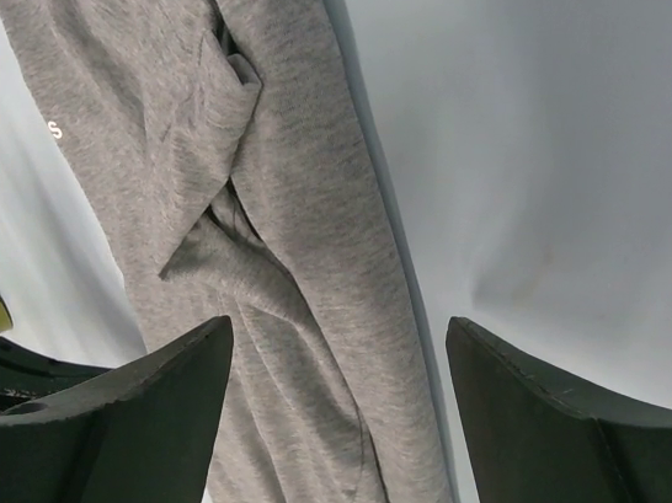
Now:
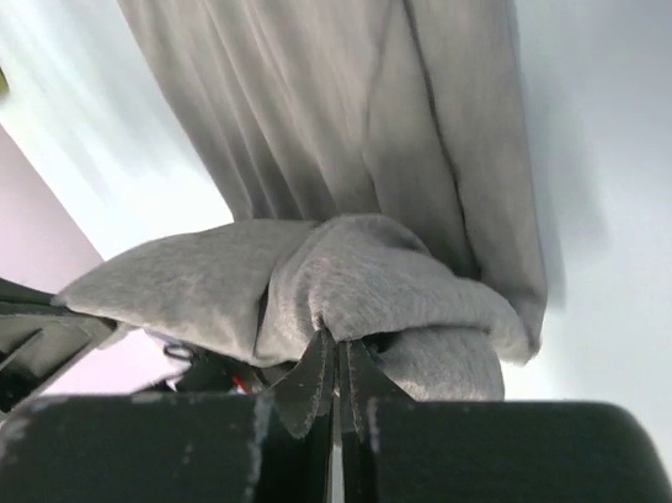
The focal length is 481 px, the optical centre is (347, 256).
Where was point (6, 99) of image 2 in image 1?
[8, 330]
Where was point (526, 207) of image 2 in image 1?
out of view
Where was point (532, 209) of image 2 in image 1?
out of view
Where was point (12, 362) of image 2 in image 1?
out of view
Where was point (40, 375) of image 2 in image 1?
out of view
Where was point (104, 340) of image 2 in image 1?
out of view
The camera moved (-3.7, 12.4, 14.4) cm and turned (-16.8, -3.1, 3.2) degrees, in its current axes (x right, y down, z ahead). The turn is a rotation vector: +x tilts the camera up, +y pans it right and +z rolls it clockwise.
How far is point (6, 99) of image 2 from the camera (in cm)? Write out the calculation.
Match in image 1: (8, 330)
Lens distortion: too large to triangulate
Depth by eye: about 59.0 cm
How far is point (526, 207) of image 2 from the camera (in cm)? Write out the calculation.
Match in image 1: out of view, so can't triangulate
Depth by eye: about 20.4 cm
